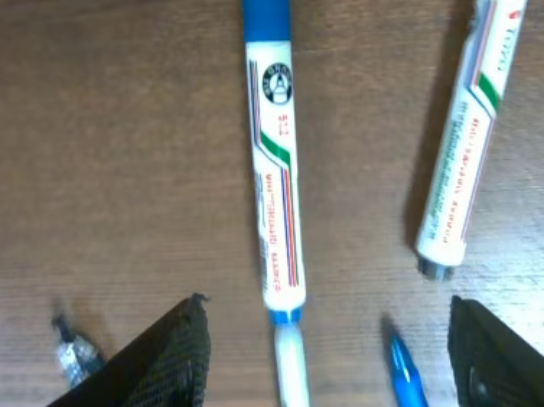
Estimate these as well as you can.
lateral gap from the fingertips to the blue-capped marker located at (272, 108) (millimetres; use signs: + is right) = -20
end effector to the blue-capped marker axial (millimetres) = 73
